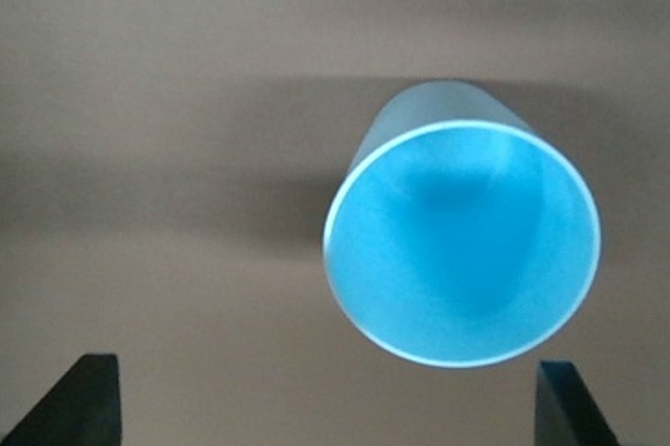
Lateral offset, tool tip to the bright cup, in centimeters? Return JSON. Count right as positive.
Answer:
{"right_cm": 4}
